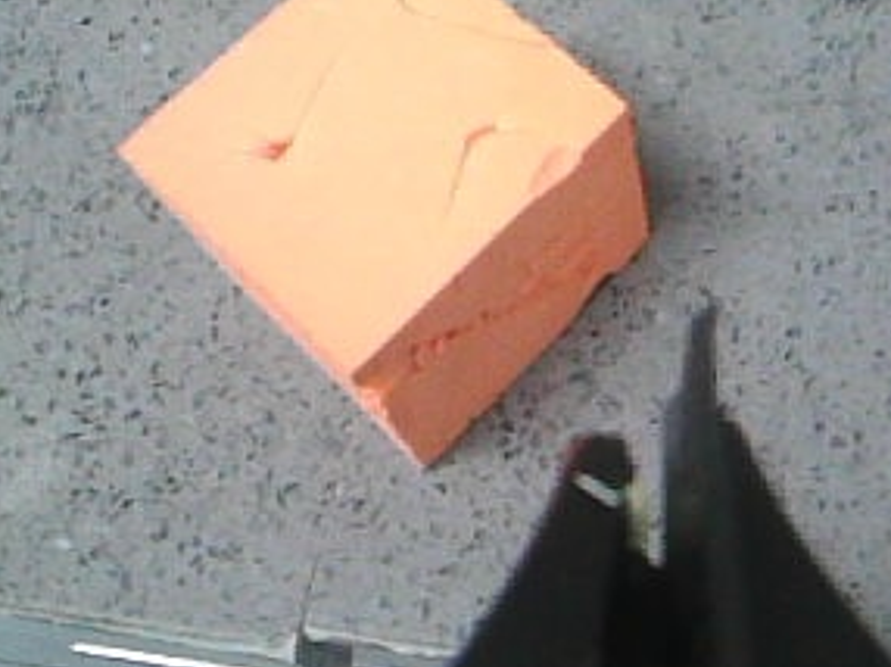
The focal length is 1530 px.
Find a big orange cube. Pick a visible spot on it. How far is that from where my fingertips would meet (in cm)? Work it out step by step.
Where the fingertips would meet: at (671, 550), depth ~ 11.7 cm
Big orange cube: at (397, 157), depth ~ 25.1 cm
Ahead = object depth - fingertip depth = 25.1 - 11.7 = 13.4 cm
Right of the fingertips ~ -4.1 cm
Down from the fingertips ~ -2.7 cm
Total distance = sqrt(ahead**2 + right**2 + down**2) = sqrt(13.4**2 + (-4.1)**2 + (-2.7)**2) = 14.3 cm
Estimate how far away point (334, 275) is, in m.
0.242
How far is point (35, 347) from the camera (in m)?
0.305
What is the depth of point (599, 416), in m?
0.290
